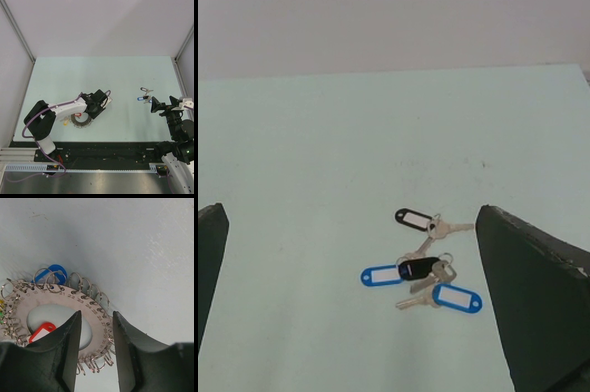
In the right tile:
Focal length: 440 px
[request] From the jaws, how far left or right is the keys at 430,279?
[reply] 0.08 m to the right
[request] After a 0.05 m push forward along its pointing axis, is the end effector still shy of the keys at 430,279?
[reply] Yes
